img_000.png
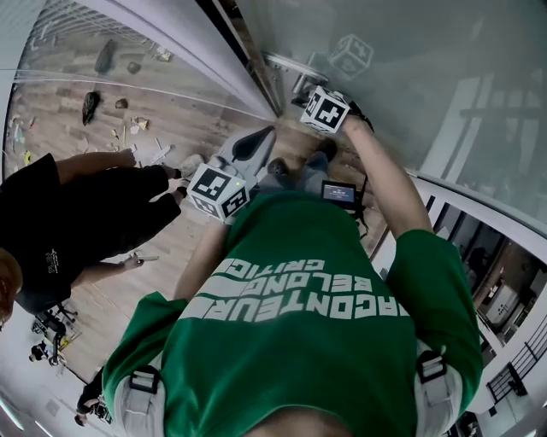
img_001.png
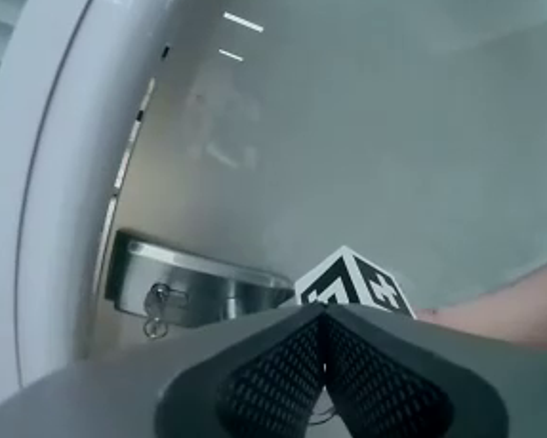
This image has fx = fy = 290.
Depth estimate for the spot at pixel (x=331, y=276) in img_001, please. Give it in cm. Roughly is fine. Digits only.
21
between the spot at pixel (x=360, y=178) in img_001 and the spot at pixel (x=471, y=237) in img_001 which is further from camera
spot at pixel (x=471, y=237) in img_001
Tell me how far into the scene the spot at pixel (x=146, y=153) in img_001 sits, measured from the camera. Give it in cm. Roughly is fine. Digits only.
20
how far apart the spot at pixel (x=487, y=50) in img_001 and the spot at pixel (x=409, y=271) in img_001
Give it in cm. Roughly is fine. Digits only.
27
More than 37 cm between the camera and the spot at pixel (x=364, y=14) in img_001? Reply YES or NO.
NO.
